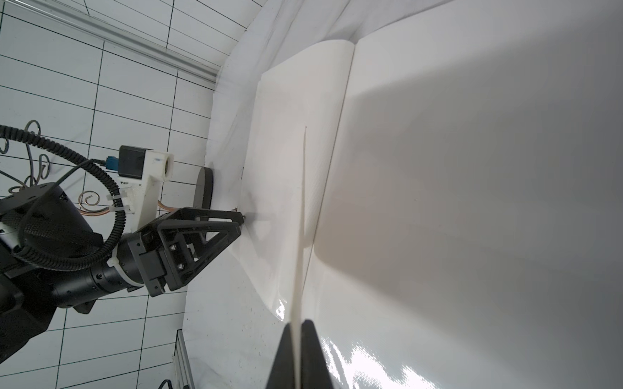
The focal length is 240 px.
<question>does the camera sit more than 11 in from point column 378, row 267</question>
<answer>no</answer>
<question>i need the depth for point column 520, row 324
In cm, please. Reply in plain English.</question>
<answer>In camera coordinates, point column 520, row 324 has a depth of 9.9 cm.</answer>
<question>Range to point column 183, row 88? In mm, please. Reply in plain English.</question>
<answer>The z-distance from the camera to point column 183, row 88 is 686 mm.</answer>
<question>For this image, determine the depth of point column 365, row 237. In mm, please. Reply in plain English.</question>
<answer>The depth of point column 365, row 237 is 166 mm.</answer>
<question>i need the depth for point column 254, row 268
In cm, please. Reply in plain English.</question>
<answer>Point column 254, row 268 lies at roughly 27.0 cm from the camera.</answer>
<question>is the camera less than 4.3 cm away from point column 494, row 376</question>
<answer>no</answer>
